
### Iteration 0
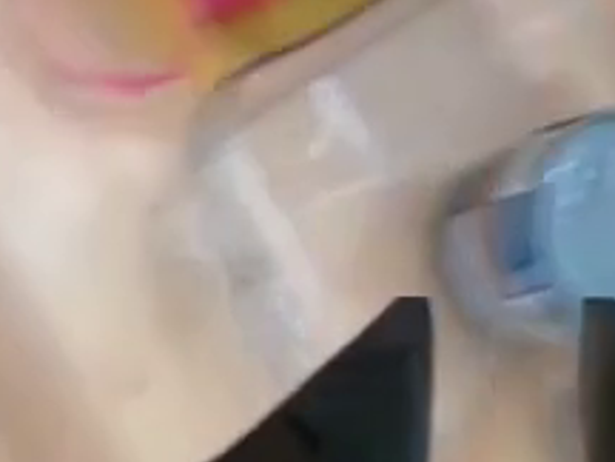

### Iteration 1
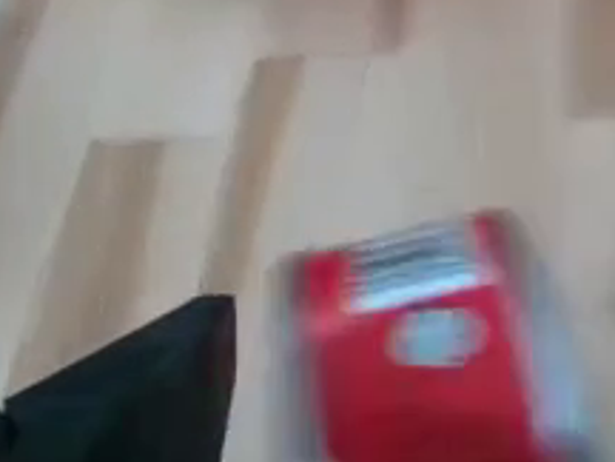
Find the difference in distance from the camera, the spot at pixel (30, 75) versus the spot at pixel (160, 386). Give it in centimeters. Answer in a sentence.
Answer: Relative to the spot at pixel (160, 386), the spot at pixel (30, 75) is further back by 19.9cm.
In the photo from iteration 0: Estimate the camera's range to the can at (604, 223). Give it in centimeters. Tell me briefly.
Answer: The depth of the can at (604, 223) is 33.9cm.
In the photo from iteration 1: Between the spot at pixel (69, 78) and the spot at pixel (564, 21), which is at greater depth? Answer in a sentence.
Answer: Between the spot at pixel (69, 78) and the spot at pixel (564, 21), the greater distance from the camera belongs to the spot at pixel (69, 78).
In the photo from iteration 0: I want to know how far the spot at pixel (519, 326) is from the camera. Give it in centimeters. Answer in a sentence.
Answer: The spot at pixel (519, 326) lies at roughly 35.1cm from the camera.
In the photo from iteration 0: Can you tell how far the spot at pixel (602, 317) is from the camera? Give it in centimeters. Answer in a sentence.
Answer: The estimated depth of the spot at pixel (602, 317) from the camera is 9.8cm.
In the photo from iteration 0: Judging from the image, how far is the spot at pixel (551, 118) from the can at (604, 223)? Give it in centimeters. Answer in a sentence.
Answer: The spot at pixel (551, 118) and the can at (604, 223) are 8.8cm apart.
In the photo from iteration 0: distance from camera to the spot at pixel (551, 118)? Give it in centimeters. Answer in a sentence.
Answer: The camera sees the spot at pixel (551, 118) at a depth of 41.2cm.
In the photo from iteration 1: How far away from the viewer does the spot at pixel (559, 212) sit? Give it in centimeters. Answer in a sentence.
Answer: The estimated depth of the spot at pixel (559, 212) from the camera is 20.9cm.
